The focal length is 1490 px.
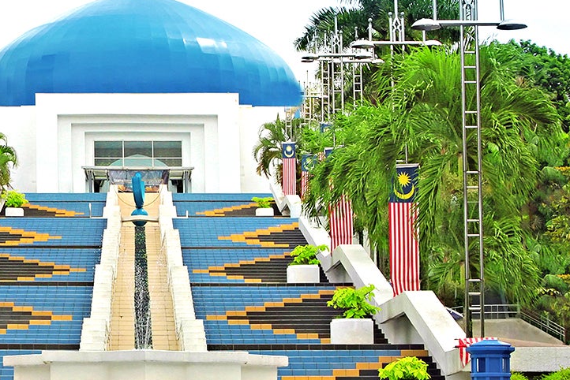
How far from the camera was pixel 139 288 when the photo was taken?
31.4 m

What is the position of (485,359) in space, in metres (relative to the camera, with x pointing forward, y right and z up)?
(18.47, 2.43, -2.06)

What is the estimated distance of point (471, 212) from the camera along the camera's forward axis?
28.0 metres

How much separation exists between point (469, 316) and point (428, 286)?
1359 centimetres

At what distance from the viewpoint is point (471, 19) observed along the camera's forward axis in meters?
23.1

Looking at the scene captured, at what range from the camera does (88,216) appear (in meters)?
43.1

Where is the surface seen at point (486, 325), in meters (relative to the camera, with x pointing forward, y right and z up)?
(39.69, 5.24, -3.53)

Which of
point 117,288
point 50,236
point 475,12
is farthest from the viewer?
point 50,236

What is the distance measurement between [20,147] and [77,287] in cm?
3510

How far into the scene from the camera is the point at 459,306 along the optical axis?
4113 cm

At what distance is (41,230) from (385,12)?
1500cm

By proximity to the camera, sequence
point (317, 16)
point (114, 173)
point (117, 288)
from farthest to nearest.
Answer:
point (114, 173), point (317, 16), point (117, 288)

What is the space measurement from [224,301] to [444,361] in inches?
315

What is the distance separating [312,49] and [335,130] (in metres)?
16.3

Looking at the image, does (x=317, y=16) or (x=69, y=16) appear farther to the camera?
(x=69, y=16)

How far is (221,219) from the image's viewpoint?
134 ft

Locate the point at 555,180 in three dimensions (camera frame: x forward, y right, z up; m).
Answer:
(42.51, 7.53, 0.29)

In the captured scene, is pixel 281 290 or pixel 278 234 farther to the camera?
pixel 278 234

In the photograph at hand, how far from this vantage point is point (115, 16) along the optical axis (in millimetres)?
68711

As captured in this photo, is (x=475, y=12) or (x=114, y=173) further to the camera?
(x=114, y=173)

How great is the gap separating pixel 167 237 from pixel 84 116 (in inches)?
1163

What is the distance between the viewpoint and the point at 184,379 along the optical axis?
59.3 feet

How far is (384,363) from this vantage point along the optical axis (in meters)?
24.3
